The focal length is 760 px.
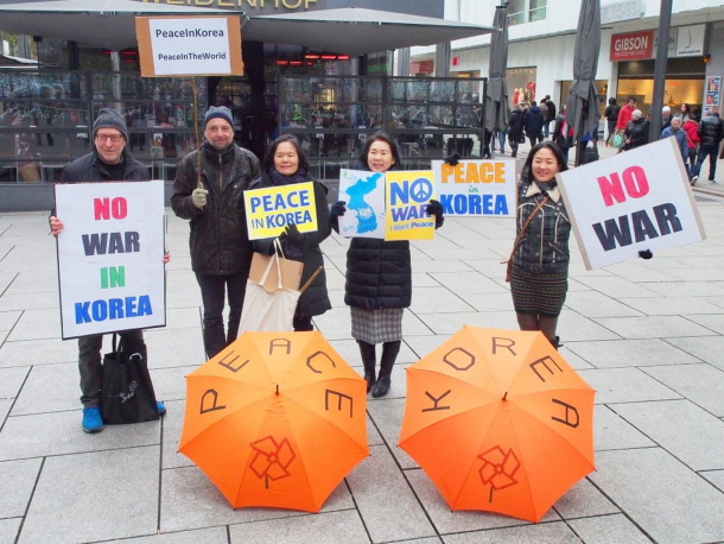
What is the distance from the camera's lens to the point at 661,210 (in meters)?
5.09

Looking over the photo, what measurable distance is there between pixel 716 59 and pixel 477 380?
25.2 meters

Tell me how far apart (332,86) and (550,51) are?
24123 mm

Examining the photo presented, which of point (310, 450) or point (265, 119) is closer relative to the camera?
point (310, 450)

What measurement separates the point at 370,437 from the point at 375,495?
0.68 m

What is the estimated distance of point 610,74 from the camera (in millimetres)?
30688

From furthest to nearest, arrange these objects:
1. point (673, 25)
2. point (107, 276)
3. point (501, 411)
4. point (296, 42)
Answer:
point (673, 25) > point (296, 42) > point (107, 276) > point (501, 411)

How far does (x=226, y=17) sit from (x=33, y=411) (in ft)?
9.58

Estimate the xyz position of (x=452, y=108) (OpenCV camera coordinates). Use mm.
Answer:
(1585, -2850, 13219)

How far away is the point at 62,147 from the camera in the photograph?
12062mm

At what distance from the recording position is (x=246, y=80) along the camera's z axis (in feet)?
51.0

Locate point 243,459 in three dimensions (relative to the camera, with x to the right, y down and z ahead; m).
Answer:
(-0.54, 0.86, 3.47)

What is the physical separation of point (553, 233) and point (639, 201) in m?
0.72

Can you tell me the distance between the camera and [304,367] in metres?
3.65

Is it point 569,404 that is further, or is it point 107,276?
point 107,276

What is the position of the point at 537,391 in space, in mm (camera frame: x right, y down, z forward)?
(808, 551, 3496)

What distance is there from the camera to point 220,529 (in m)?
3.49

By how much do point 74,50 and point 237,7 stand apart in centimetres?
328

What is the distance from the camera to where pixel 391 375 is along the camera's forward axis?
17.4 ft

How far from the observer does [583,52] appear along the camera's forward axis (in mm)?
13688

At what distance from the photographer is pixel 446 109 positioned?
13.2 metres

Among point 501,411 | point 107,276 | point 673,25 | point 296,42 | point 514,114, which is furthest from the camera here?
point 673,25

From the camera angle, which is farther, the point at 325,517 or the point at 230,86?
the point at 230,86
